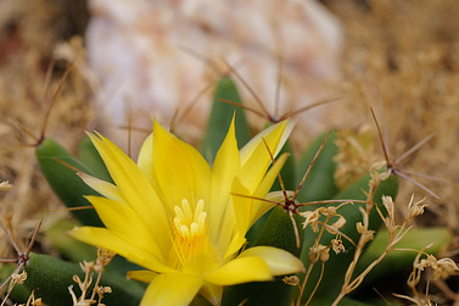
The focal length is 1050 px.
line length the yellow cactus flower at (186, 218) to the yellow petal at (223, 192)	11 mm.
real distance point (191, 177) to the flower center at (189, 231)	15 mm.
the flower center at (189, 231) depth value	215 mm.
